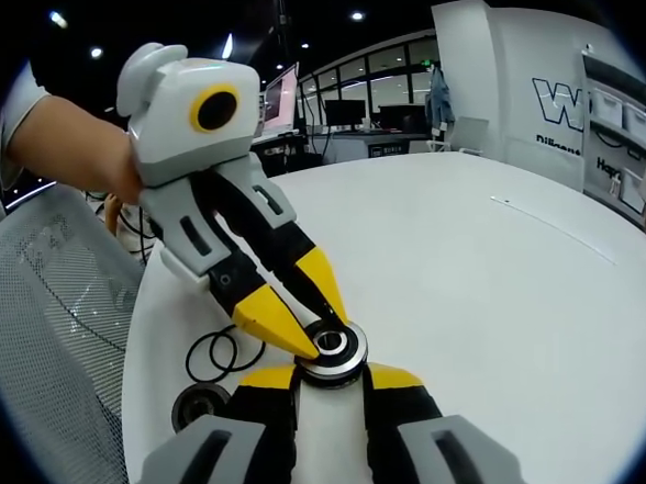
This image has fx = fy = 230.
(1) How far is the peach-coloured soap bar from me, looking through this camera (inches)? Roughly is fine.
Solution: Not in view
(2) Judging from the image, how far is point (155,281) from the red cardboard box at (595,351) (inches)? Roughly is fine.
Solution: Can't see any red cardboard box
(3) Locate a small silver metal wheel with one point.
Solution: (333,345)
